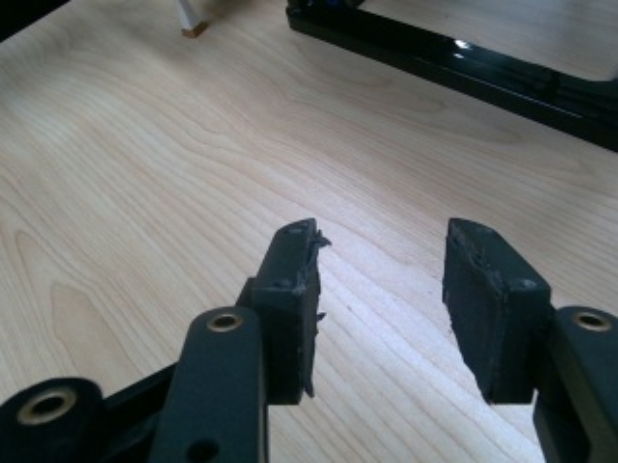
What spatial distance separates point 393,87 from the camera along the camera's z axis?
26.2 cm

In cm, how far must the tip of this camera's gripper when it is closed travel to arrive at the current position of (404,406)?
8.3

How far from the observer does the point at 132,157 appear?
0.291 m

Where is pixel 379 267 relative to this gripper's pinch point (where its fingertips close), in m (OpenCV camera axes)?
(0.014, 0.011, 0.086)

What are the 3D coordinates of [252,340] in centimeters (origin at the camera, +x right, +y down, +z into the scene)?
(-0.9, 1.7, 6.7)

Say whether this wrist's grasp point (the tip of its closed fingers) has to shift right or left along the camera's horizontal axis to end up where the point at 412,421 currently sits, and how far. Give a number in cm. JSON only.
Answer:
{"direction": "right", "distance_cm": 2.0}

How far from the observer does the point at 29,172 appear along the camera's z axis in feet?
1.022

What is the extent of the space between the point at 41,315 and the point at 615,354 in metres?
0.262

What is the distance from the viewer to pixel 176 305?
0.712ft

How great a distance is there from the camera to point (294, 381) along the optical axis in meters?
0.077

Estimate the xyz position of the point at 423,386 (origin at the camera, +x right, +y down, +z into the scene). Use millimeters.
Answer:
(46, 62, 164)

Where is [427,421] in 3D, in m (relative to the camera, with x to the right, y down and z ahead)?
(0.046, 0.073, 0.157)

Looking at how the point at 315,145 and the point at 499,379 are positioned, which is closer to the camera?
the point at 499,379

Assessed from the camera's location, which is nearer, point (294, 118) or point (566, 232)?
point (566, 232)

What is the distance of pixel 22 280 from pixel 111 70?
0.632ft

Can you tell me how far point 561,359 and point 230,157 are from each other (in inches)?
9.13

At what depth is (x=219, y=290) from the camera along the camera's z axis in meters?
0.215

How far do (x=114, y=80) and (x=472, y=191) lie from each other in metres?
0.296

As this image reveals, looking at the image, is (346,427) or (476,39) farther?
(476,39)

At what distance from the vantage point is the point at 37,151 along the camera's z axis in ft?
1.059

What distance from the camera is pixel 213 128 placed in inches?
11.27

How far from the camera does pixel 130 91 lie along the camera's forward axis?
1.102 ft

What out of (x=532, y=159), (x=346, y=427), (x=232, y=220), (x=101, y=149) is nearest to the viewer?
(x=346, y=427)

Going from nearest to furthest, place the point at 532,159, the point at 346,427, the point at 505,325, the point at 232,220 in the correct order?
the point at 505,325, the point at 346,427, the point at 532,159, the point at 232,220

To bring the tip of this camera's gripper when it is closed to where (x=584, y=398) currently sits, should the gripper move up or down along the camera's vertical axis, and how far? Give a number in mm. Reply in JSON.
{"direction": "down", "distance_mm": 16}

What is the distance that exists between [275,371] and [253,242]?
152mm

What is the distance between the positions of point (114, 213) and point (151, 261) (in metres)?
0.051
